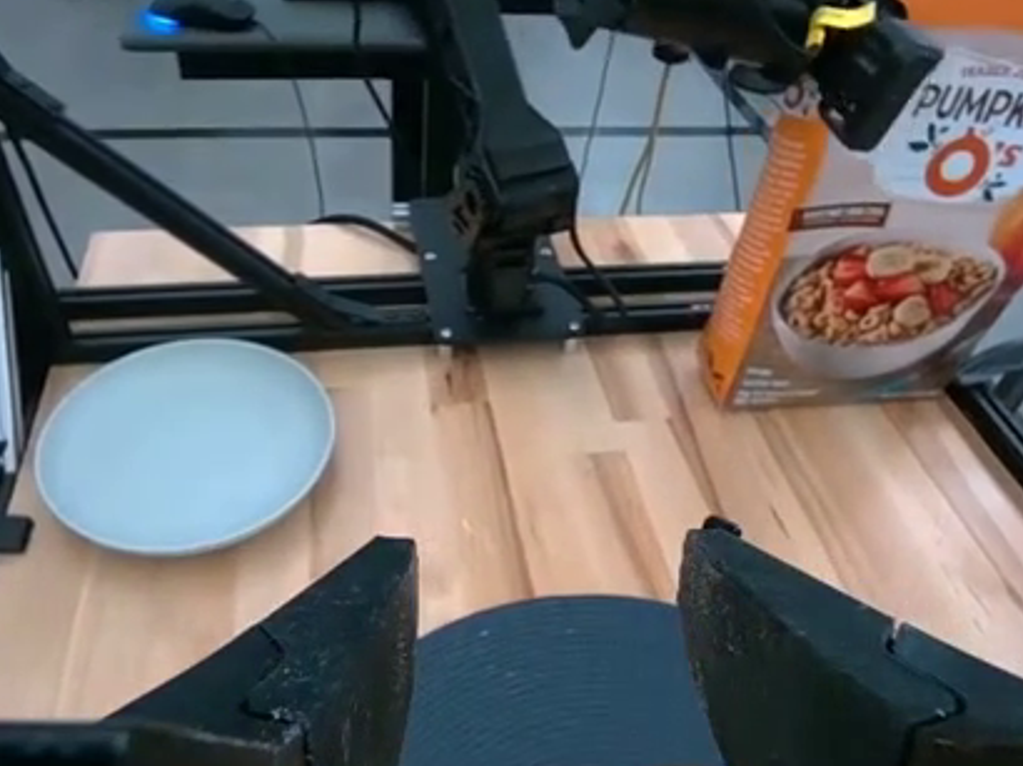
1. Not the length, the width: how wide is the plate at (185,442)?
about 19.5 centimeters
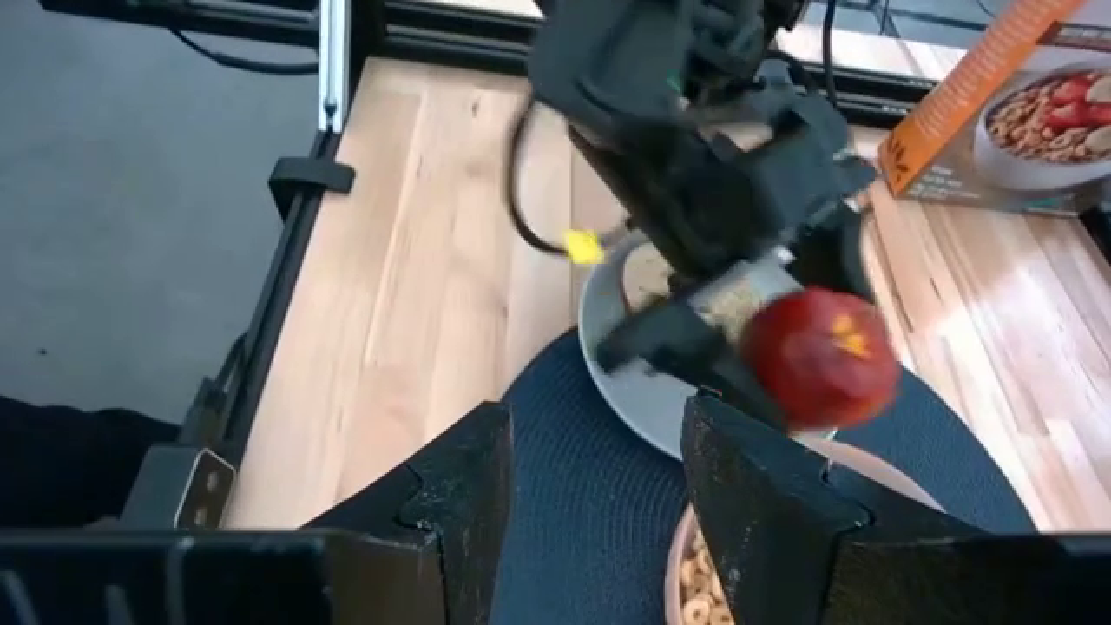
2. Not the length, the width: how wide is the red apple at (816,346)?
about 7.0 centimeters
